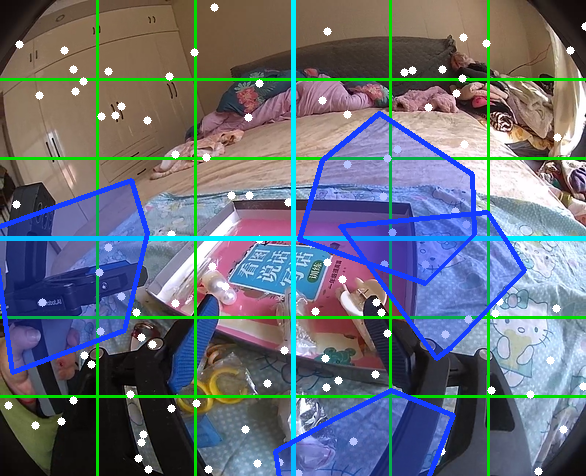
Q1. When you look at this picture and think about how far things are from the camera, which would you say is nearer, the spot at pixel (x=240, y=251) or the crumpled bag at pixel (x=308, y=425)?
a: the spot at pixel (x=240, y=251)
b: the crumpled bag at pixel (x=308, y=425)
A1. b

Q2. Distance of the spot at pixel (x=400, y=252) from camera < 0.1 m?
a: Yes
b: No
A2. b

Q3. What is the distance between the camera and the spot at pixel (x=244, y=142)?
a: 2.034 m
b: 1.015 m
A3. b

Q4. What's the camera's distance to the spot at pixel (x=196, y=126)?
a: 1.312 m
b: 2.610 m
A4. a

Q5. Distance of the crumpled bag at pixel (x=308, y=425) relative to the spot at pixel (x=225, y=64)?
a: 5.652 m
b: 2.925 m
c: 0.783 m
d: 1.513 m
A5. b

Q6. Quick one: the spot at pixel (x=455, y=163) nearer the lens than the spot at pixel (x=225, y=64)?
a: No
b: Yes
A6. b

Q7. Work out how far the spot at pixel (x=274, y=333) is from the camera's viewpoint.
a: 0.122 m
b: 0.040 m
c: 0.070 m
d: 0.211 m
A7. d

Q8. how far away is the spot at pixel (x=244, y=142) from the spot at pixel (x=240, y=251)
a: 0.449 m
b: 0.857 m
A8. b

